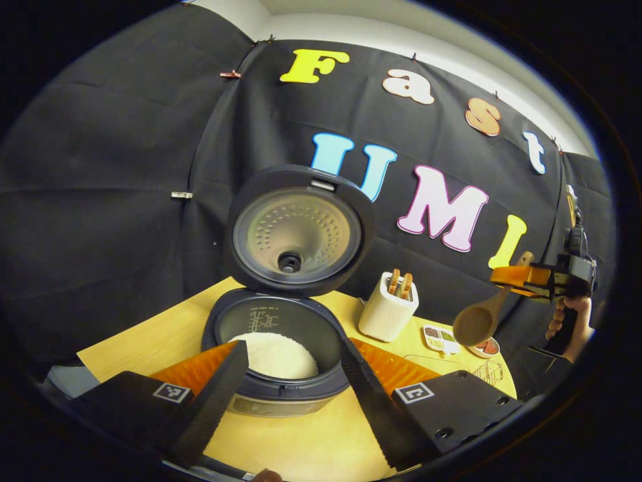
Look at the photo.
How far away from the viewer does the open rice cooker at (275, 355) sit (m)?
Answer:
Roughly 0.338 meters from the viewpoint.
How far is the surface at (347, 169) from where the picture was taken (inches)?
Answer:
The camera is 30.9 inches from the surface at (347, 169).
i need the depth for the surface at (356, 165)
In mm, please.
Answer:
Close to 778 millimeters.
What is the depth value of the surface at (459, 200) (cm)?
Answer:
Looks like 72.5 centimeters.
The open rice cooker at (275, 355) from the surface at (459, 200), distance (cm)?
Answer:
Just about 86.8 centimeters.
